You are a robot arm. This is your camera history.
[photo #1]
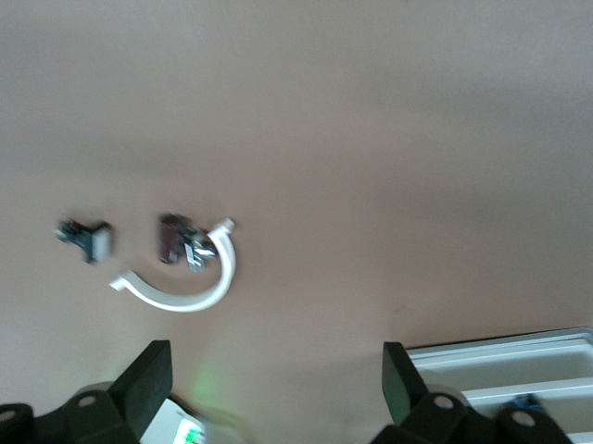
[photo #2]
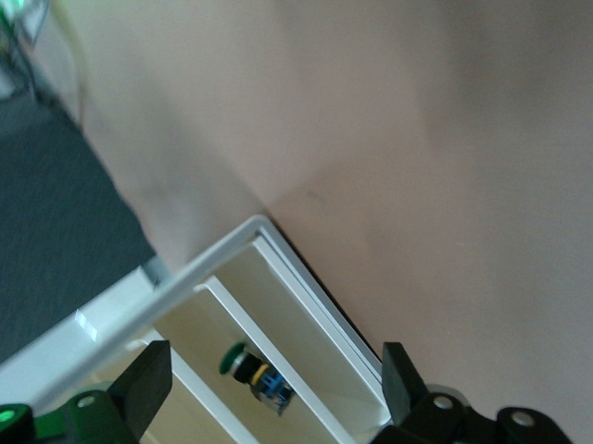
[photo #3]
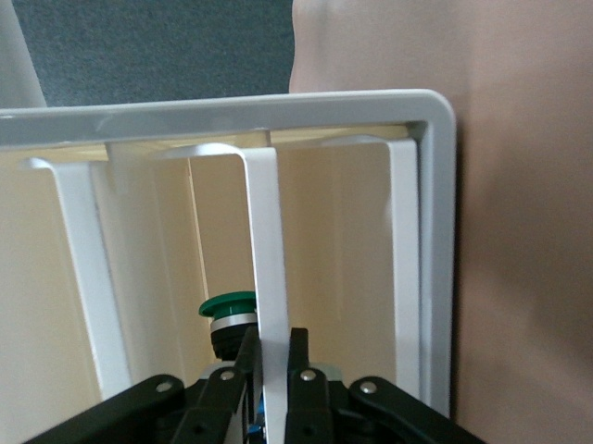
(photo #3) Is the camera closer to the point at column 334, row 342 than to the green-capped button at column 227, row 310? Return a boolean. False
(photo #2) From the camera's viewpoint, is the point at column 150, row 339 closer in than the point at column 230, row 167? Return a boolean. True
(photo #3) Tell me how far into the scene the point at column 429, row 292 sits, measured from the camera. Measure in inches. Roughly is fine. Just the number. 7
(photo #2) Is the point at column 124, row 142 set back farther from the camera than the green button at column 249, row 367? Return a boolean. True
